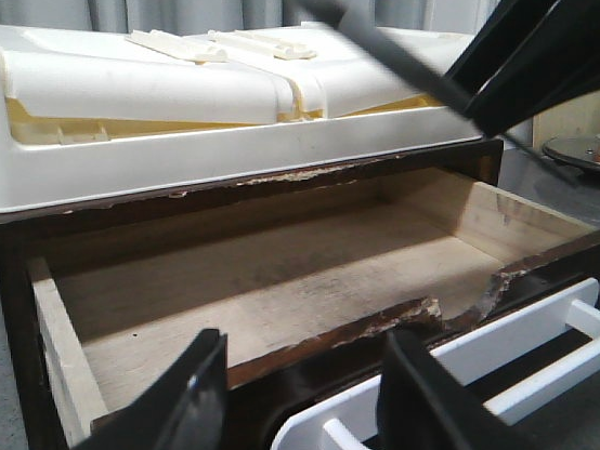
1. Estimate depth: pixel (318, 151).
12.7 inches
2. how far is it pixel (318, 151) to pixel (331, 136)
0.5 inches
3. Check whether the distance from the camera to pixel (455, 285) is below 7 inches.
no
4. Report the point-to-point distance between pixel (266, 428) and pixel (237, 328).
5.0 inches
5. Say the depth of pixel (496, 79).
9.3 inches
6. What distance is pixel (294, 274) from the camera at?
14.5 inches
